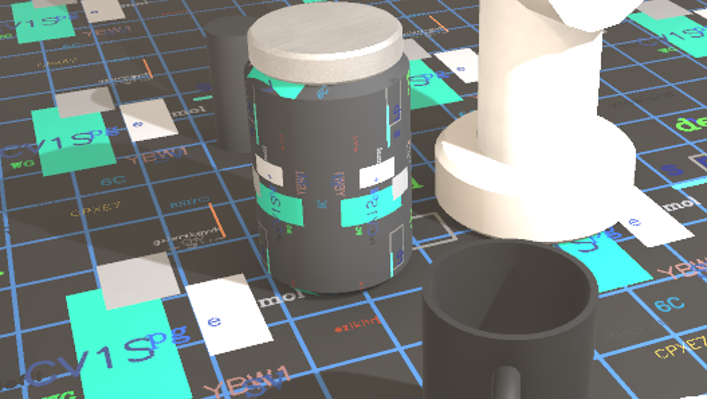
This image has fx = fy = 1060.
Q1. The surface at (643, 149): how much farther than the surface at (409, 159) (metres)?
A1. 0.132

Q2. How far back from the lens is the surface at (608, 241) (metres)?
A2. 0.566

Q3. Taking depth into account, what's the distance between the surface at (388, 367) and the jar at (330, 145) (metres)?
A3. 0.104

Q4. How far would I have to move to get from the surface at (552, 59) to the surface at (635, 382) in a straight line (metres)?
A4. 0.168

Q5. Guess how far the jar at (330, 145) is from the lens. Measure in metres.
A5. 0.485

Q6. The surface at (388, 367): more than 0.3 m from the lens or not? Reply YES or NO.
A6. YES

